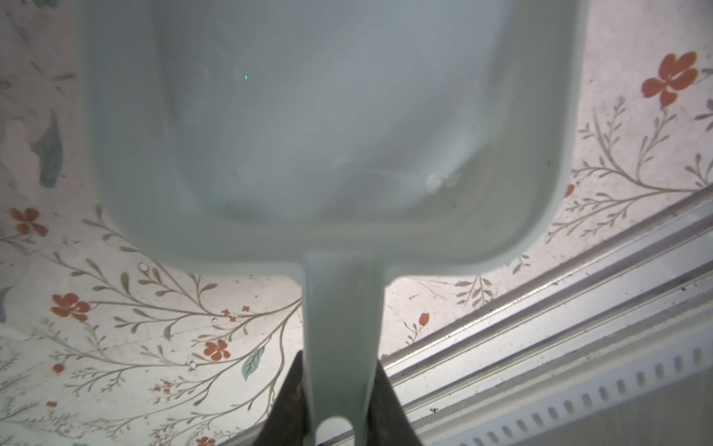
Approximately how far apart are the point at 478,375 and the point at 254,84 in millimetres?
198

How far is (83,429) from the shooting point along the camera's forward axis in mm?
176

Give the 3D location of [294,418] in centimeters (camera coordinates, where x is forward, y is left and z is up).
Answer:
(6.6, 1.1, -4.9)

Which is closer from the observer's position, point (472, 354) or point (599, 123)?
point (599, 123)

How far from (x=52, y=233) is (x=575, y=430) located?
1.143 feet

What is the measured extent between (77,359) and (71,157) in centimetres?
12.1

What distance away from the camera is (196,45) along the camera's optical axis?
0.263 feet

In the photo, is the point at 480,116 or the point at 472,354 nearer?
the point at 480,116

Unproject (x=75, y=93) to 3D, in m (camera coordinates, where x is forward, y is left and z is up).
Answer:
(0.094, 0.097, 0.046)

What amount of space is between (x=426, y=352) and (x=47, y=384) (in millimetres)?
239

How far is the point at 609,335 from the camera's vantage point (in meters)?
0.149

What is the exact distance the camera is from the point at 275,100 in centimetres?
8.7

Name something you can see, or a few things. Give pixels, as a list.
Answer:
- pale blue dustpan (331,115)

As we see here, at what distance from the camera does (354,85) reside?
87 millimetres

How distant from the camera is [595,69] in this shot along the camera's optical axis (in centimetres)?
9.4

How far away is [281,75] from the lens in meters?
0.085

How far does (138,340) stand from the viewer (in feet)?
0.470

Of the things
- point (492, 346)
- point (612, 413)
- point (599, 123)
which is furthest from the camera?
point (612, 413)
